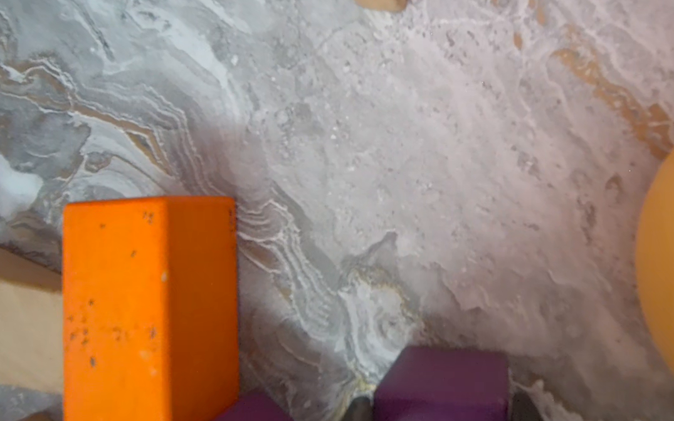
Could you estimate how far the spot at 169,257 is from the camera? 11.5 cm or so.
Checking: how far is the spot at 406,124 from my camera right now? Maybe 12.1 cm.
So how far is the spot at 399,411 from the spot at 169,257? Looks like 6.5 cm.
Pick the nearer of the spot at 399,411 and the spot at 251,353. The spot at 399,411 is nearer.
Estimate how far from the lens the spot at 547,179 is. Roughly 10.7 cm.
